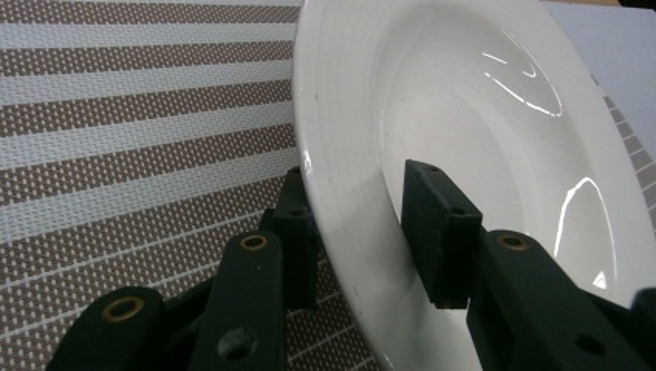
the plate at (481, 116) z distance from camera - 18.0cm.
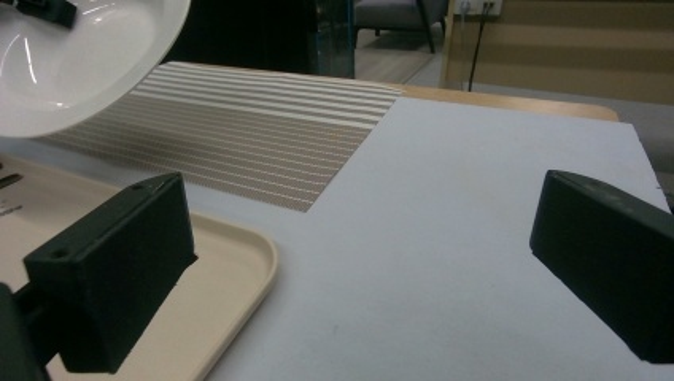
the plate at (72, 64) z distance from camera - 31.1cm.
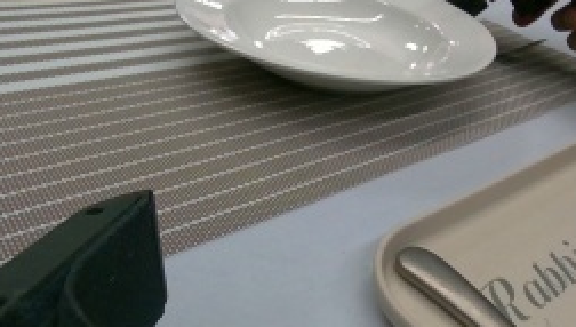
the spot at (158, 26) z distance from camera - 38.6cm.
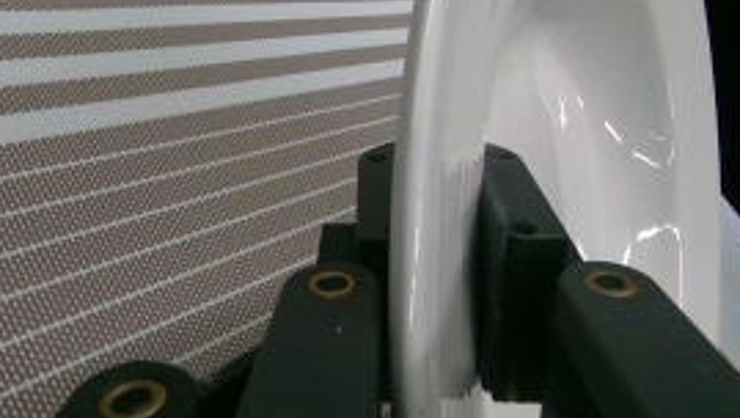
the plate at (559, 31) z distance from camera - 17.3cm.
